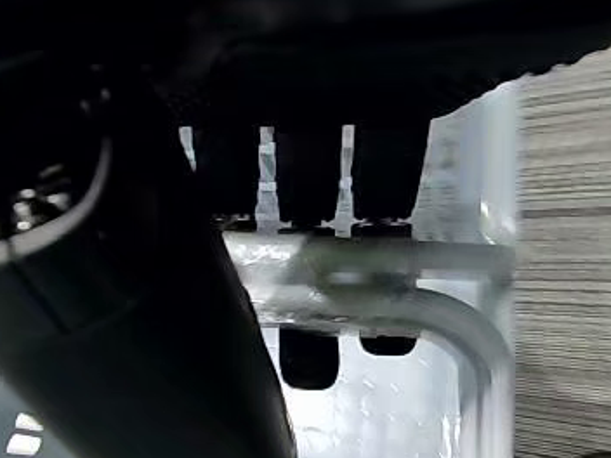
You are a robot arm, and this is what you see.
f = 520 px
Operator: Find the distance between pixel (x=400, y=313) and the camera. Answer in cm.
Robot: 10.9 centimeters from the camera.
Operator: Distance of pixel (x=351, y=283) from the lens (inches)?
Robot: It's about 4.3 inches away.
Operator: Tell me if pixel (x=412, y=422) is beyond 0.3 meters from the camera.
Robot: yes
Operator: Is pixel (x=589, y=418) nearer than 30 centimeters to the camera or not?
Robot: no
